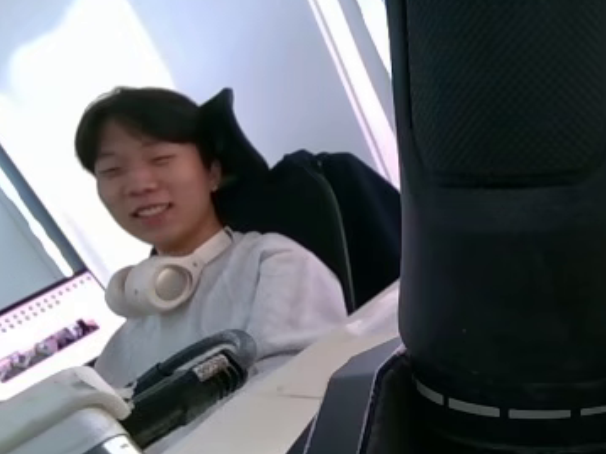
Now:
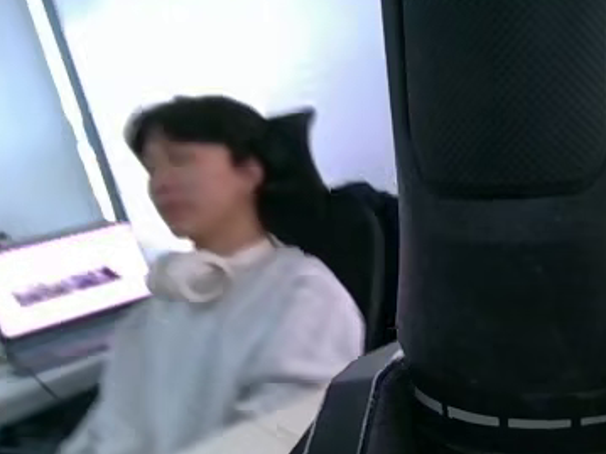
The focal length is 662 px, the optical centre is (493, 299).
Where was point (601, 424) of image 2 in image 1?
on the gripper
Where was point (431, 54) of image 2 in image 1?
on the gripper
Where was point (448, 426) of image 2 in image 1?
on the gripper
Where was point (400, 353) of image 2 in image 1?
on the gripper
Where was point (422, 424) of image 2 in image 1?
on the gripper
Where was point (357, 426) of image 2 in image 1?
on the gripper
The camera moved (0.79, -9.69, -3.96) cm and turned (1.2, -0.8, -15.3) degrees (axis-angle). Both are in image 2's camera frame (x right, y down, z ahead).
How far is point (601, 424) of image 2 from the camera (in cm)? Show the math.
Match in image 1: it moves with the camera, so can't triangulate
Estimated depth ≈ 7.8 cm
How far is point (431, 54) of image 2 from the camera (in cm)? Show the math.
Match in image 1: it moves with the camera, so can't triangulate
Estimated depth ≈ 6.8 cm
